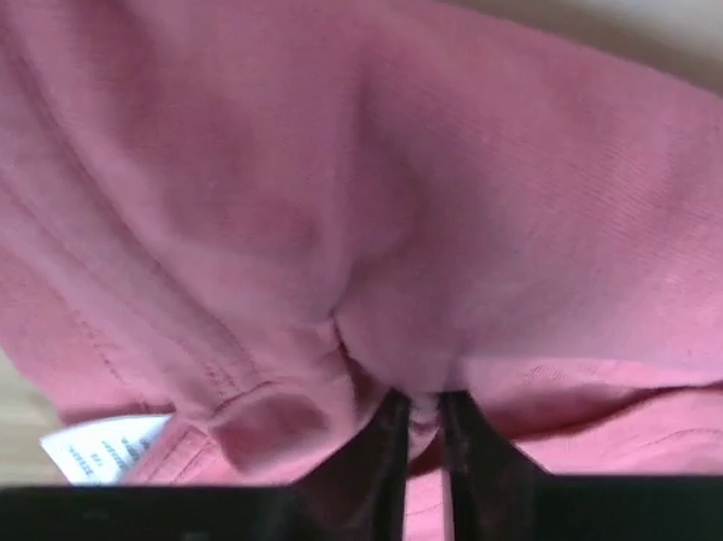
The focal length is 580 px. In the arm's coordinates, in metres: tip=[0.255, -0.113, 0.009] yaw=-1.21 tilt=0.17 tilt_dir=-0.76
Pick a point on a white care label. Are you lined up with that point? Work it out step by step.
White care label: pixel (96, 451)
Spot straight below the gripper: (428, 389)
Gap right in the picture ≈ -0.087 m
Gap up in the picture ≈ -0.013 m
Picture right, in the arm's axes = (cos(yaw), sin(yaw)) = (cos(-1.21), sin(-1.21)) = (0.353, -0.936)
Picture up, in the arm's axes = (-sin(yaw), cos(yaw)) = (0.936, 0.353)
Move = gap right * picture right + gap up * picture up = -0.087 * (0.353, -0.936) + (-0.013) * (0.936, 0.353) = (-0.043, 0.077) m
New position = tip + move = (0.255, -0.113) + (-0.043, 0.077) = (0.212, -0.036) m
Distance to move = sqrt((-0.043)^2 + 0.077^2) = 0.088 m
Lined up (within 0.02 m)? 0.088 >= 0.02, so no
